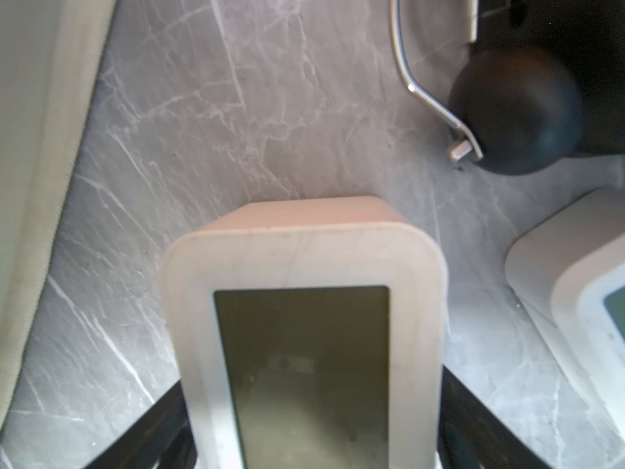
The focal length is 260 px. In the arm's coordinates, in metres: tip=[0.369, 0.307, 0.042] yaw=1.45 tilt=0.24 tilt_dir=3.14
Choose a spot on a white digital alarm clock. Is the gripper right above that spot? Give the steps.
White digital alarm clock: pixel (603, 271)
Going straight down, the gripper lands at: (322, 332)
Error right in the picture ≈ 0.087 m
Error up in the picture ≈ 0.042 m
Picture right, in the arm's axes = (cos(yaw), sin(yaw)) = (cos(1.45), sin(1.45)) = (0.121, 0.993)
Picture up, in the arm's axes = (-sin(yaw), cos(yaw)) = (-0.993, 0.121)
Move = error right * picture right + error up * picture up = 0.087 * (0.121, 0.993) + 0.042 * (-0.993, 0.121) = (-0.031, 0.091) m
Target = tip + move = (0.369, 0.307) + (-0.031, 0.091) = (0.338, 0.398) m
Distance to move = sqrt((-0.031)^2 + 0.091^2) = 0.096 m
Lined up (within 0.02 m)? 0.096 >= 0.02, so no
